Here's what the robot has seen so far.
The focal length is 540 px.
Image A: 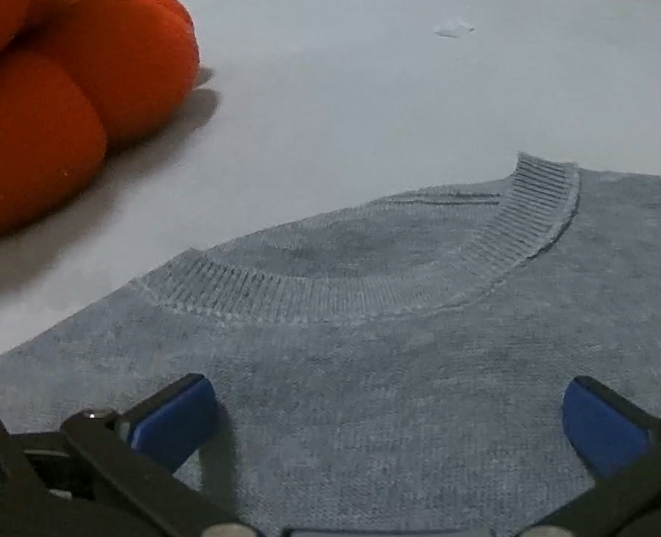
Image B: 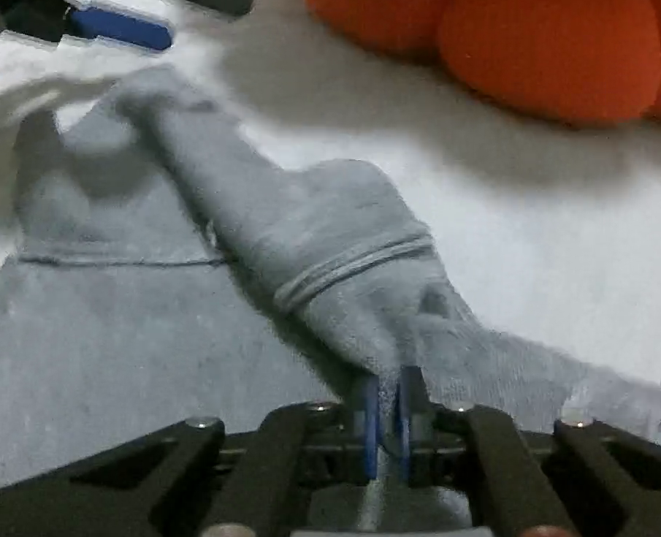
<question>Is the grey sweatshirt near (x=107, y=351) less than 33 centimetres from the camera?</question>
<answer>Yes</answer>
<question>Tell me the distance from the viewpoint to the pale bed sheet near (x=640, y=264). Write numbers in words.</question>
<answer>Eighteen centimetres</answer>
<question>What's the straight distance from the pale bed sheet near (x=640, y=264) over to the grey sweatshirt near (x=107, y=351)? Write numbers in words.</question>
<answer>Nineteen centimetres</answer>
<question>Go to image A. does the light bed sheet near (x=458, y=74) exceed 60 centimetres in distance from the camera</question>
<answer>No</answer>
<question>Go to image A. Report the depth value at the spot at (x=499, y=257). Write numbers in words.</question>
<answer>Seventeen centimetres</answer>
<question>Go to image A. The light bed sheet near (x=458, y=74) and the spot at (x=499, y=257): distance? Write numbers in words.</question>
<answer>Nineteen centimetres</answer>
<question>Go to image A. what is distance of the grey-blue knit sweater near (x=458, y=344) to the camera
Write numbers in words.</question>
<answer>Fifteen centimetres</answer>
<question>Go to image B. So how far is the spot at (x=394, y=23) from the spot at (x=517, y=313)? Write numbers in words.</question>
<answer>Sixteen centimetres</answer>
